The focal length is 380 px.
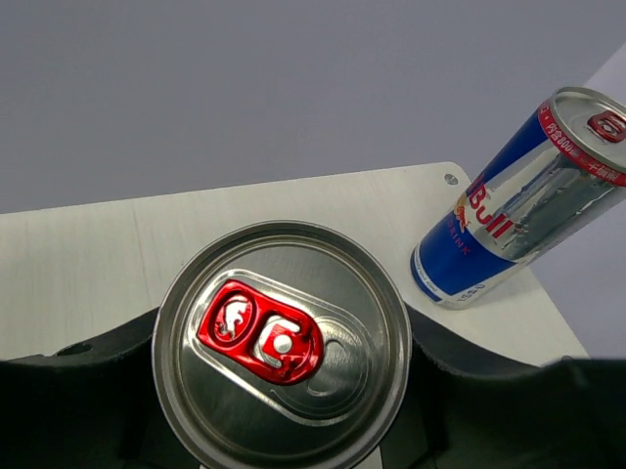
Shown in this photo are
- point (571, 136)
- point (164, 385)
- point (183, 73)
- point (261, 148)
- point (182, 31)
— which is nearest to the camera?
point (164, 385)

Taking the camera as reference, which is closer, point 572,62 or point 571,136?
point 571,136

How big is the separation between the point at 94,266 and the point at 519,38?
0.489 m

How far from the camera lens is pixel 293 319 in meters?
0.081

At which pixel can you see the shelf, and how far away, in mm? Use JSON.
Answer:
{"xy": [98, 254], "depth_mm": 211}

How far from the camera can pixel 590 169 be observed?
152 millimetres

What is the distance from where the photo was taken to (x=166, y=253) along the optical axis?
22.2 centimetres

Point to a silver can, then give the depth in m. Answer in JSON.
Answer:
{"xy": [283, 337], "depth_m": 0.080}

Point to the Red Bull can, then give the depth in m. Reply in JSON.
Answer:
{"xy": [514, 210], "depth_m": 0.182}

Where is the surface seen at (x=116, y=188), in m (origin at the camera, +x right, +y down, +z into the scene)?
(-0.214, -0.054, 0.417)

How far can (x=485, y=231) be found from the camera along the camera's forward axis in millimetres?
197

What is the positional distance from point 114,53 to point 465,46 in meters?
0.352

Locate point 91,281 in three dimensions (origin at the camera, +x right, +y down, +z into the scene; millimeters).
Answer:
(-117, 24, 202)

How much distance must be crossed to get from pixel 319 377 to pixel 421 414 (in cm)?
2.1

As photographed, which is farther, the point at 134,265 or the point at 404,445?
the point at 134,265

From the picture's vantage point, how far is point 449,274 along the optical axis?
0.227m

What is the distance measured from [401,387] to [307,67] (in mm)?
356

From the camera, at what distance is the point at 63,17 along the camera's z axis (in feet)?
0.875

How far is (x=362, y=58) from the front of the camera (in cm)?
38.6

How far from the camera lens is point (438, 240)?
229mm
